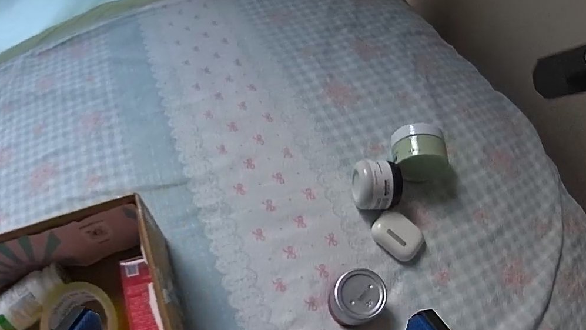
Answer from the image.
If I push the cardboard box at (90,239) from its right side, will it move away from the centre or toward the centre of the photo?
Away from the centre.

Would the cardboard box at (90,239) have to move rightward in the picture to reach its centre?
Yes.

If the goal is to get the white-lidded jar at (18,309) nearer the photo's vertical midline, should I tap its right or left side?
Left.

